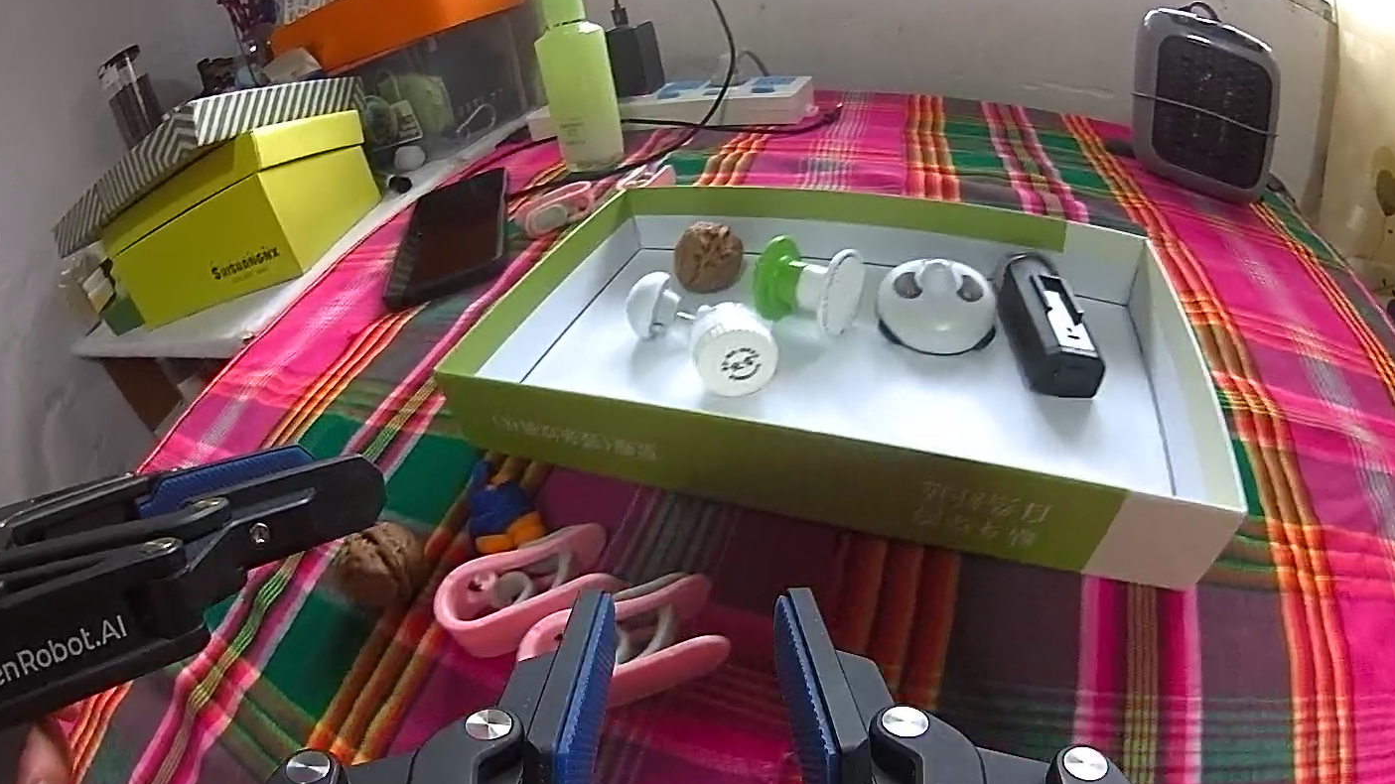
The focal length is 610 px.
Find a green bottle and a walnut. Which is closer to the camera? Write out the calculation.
Green bottle: pixel (574, 60), depth ≈ 34.8 cm
Walnut: pixel (706, 261), depth ≈ 24.0 cm
Depths: 24.0 < 34.8
Closer to the camera: walnut
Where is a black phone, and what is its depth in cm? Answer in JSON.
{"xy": [453, 247], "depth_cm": 32.5}
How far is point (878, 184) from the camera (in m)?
0.313
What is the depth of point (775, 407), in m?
0.201
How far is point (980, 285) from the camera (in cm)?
20.0
